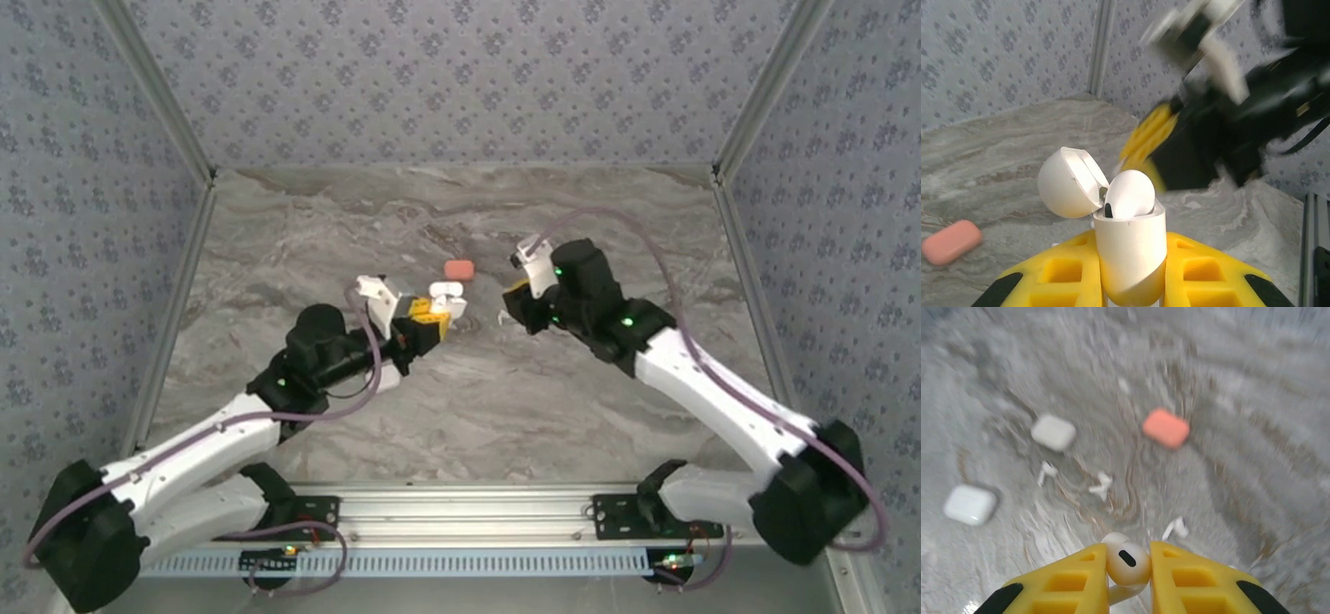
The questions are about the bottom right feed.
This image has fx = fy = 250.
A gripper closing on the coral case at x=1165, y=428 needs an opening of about 4 cm.
